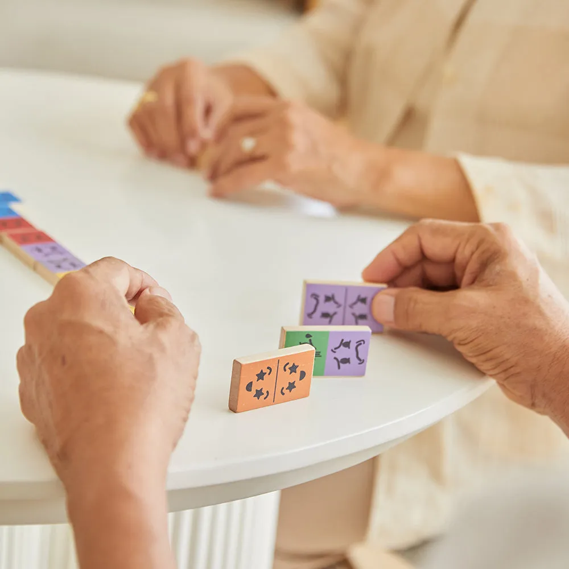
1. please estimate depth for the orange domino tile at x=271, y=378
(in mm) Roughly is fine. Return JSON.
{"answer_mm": 624}
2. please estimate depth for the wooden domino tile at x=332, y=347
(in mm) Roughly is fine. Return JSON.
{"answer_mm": 658}
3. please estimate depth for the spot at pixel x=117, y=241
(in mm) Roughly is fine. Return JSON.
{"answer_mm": 814}
